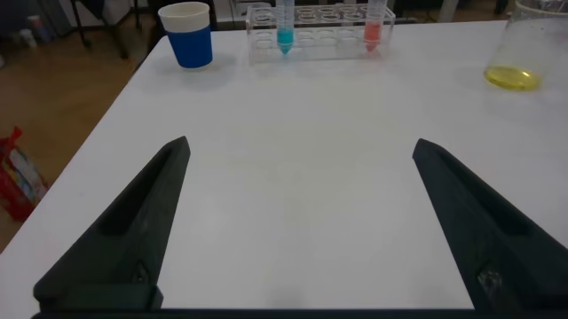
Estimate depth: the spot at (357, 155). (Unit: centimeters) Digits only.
32.4
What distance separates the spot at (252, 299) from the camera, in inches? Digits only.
8.4
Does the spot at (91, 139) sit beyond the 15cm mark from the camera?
Yes.
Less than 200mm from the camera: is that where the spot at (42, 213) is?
No.
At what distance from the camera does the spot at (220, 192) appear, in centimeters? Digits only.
29.0
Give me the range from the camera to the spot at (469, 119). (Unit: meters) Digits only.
0.369
